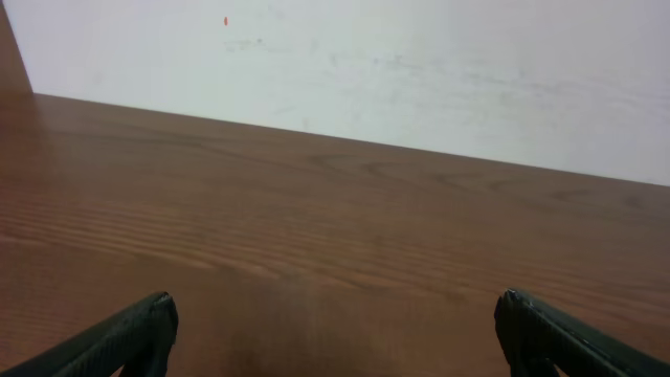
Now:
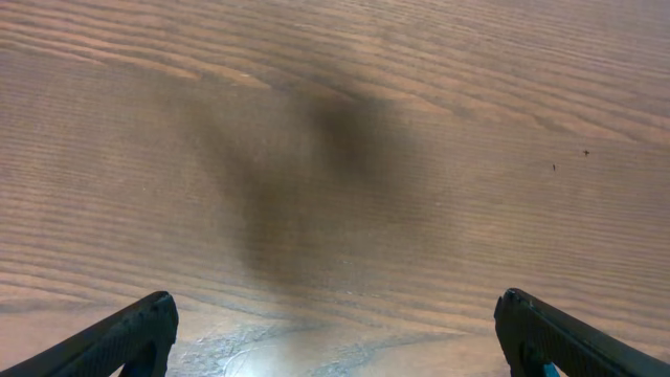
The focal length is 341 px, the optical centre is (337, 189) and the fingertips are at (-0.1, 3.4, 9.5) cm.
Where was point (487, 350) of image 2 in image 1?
out of view
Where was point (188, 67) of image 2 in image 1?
[209, 261]
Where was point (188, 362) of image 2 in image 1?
out of view
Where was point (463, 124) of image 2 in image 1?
[458, 306]
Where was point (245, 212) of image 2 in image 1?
out of view
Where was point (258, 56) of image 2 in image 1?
[270, 254]
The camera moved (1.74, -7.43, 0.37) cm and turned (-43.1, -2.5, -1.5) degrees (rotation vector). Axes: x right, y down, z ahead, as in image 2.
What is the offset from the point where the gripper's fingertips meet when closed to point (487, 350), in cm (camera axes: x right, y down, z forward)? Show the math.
Match in image 1: out of view, so can't triangulate
Estimated depth ≈ 25.2 cm
Right of the camera ≈ 11.2 cm
Down from the camera ≈ 12.0 cm
From the fingertips = (right, down, depth) − fingertips = (11.2, 12.0, 25.2) − (-0.1, 3.4, 9.5) = (11.3, 8.6, 15.7) cm
Is that point where the fingertips would close? no
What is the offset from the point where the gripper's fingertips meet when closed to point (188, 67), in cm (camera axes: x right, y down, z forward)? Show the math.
Match in image 1: (209, 261)
Lens distortion: small
Corrected for the turn = (209, 261) rotated by (43.1, 2.5, 1.5) degrees = (211, -20)
Shift in y = -20 − 67 = -87 px
Pixels from centre = -20 − 189 = -209 px
Depth = (focal length × move down − pixels from centre × move ahead) ÷ shift = (341 × (-7.43) − (-209) × 0.37) ÷ (-87) = (-2533.63 − (-77.33)) ÷ (-87) = -2456.3 ÷ (-87) = 28.2 cm
Right of the camera = (x − centre x) × depth ÷ focal length = (188 − 337) × 28.2 ÷ 341 = -12.3 cm
Down from the camera = (y − centre y) × depth ÷ focal length = (67 − 189) × 28.2 ÷ 341 = -10.1 cm
From the fingertips = (right, down, depth) − fingertips = (-12.3, -10.1, 28.2) − (-0.1, 3.4, 9.5) = (-12.2, -13.5, 18.7) cm
Is that point where the fingertips would close? no
